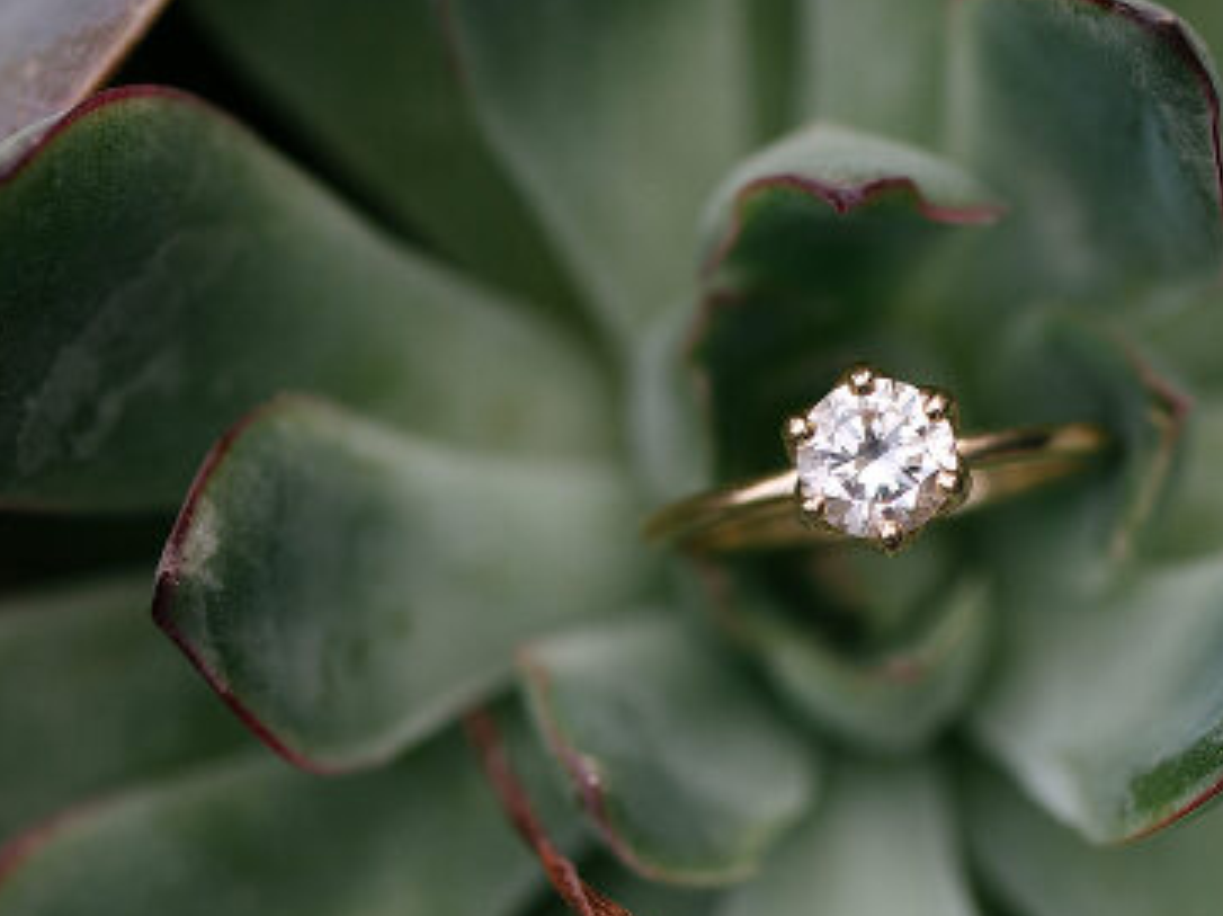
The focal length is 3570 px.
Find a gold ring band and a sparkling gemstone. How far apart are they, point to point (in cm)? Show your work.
Gold ring band: pixel (873, 474), depth: about 14.4 cm
Sparkling gemstone: pixel (876, 458), depth: about 14.5 cm
Gap across the image: about 0.1 cm
Depth gap = 14.5 - 14.4 = 0.1 cm
Straight-line distance = sqrt(gap across the image^2 + depth gap^2) = sqrt(0.1^2 + 0.1^2) = 0.1 cm
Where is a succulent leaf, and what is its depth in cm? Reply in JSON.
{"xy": [180, 319], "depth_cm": 14.9}
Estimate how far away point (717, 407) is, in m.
0.162
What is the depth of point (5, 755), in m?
0.161
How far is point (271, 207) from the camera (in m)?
0.151
